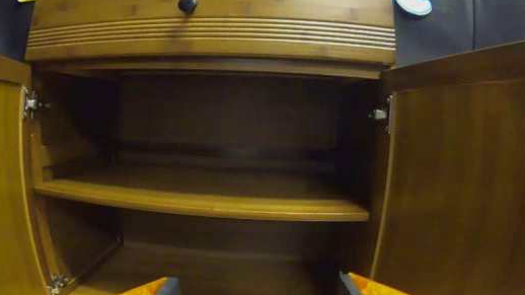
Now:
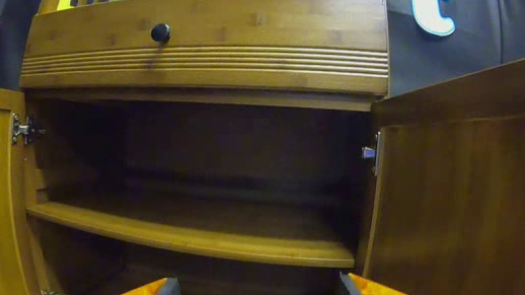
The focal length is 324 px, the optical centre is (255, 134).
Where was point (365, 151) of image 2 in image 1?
[376, 113]
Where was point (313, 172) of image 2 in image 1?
[306, 142]
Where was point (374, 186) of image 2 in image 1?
[387, 143]
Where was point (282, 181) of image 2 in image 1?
[277, 151]
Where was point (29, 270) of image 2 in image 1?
[40, 250]
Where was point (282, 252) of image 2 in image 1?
[303, 210]
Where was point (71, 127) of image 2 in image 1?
[73, 101]
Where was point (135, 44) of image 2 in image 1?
[159, 14]
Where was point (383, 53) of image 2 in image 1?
[390, 29]
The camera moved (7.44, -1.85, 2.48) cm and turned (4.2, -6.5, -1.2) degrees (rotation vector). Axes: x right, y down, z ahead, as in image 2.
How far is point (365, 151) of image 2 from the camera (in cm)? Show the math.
Same point in image 1: (376, 113)
Lens distortion: too large to triangulate
Depth by eye ≈ 34.3 cm
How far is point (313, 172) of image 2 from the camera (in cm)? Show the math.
Same point in image 1: (306, 142)
Lens distortion: too large to triangulate
Depth by eye ≈ 70.6 cm
